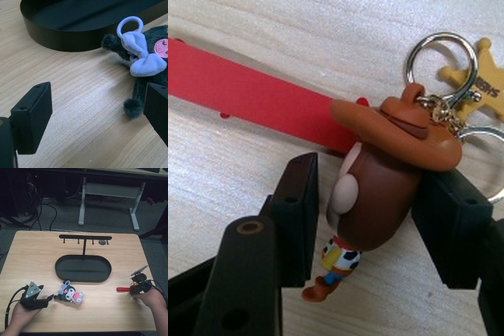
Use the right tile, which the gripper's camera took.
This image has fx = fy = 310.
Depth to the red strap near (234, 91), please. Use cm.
about 9.5 centimeters
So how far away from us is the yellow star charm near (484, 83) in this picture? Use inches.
about 4.2 inches
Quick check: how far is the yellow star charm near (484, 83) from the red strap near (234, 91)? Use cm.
about 8.5 centimeters
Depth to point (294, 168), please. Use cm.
about 8.6 centimeters
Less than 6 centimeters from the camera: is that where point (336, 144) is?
nope
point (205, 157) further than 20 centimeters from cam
nope
